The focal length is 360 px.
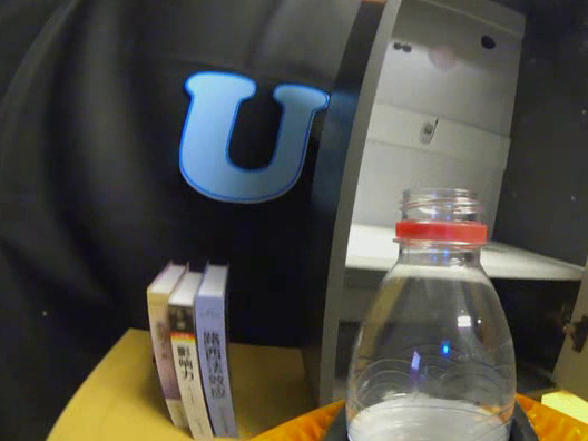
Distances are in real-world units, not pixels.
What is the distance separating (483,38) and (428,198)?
2.388 feet

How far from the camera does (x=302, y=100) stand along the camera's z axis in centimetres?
74.7

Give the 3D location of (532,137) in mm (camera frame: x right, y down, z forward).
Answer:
(428, -186, 534)

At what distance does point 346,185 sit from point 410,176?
13.59 inches

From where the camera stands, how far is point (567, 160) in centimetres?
43.5

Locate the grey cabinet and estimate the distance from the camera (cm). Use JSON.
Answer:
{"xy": [441, 106], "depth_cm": 60.5}

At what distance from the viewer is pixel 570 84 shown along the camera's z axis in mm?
434

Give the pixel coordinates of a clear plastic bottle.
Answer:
(429, 385)

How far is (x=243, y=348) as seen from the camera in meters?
0.75

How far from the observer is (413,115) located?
59.9 centimetres

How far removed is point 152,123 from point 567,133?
81.8cm

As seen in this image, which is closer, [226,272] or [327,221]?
[327,221]

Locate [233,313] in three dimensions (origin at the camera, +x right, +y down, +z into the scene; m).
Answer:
(-0.150, 0.232, 0.787)

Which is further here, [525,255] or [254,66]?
[254,66]

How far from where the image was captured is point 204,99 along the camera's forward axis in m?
0.73

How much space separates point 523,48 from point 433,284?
0.80 m

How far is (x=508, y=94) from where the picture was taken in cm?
60.5

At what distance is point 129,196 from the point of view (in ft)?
2.41

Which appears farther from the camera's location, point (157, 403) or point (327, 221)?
point (157, 403)
